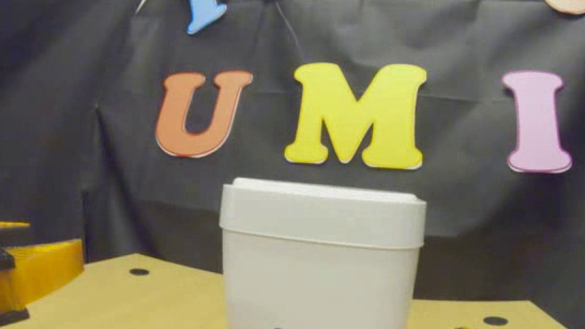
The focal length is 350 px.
Question: In this picture, how far from the camera is the garbage bin at pixel (319,293)? Reply in plain English.
Answer: The garbage bin at pixel (319,293) lies at roughly 28.3 cm from the camera.

Question: Depth to the spot at (297,242), please. Reply in plain English.
Answer: The spot at (297,242) appears at a camera distance of 29.1 cm.

Question: What distance is there between the garbage bin at pixel (319,293) and the spot at (511,163)? Reply in plain English.
Answer: Between the garbage bin at pixel (319,293) and the spot at (511,163), the distance is 63.7 cm.

